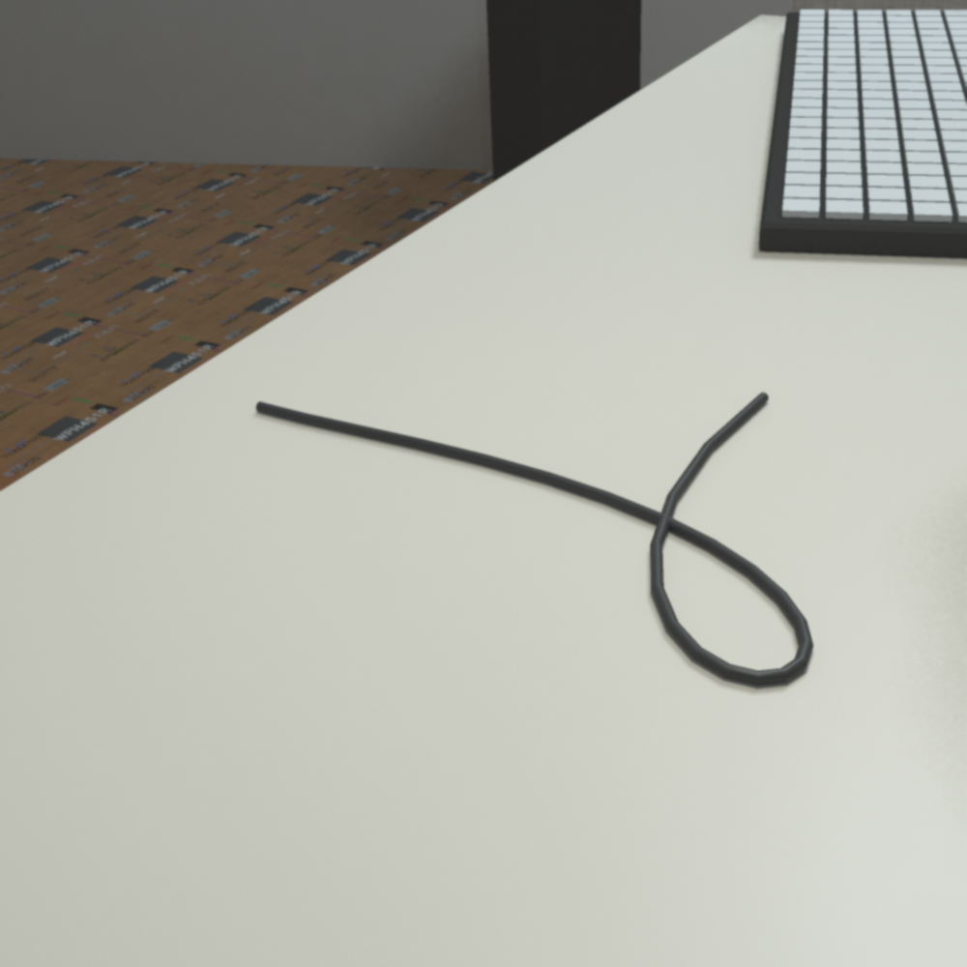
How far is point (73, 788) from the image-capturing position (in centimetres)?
36.3

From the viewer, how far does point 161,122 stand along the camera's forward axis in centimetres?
399.3

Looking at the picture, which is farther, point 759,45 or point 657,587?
point 759,45

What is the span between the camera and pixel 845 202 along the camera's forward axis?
0.663 meters

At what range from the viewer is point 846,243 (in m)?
0.649

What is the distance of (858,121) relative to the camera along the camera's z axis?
0.773 meters

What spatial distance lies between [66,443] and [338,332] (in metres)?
2.111

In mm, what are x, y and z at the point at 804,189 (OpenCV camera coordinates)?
(149, -137, 682)

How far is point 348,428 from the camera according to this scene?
0.520m

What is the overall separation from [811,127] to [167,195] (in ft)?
10.594

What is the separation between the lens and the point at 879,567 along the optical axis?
43.4 cm

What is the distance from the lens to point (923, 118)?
0.773 metres

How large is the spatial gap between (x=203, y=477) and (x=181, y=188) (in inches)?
137.89

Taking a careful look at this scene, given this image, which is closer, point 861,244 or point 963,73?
point 861,244

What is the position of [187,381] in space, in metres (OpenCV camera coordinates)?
(-0.114, -0.039, 0.566)

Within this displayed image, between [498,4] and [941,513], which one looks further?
[498,4]

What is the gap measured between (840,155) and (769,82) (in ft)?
0.680
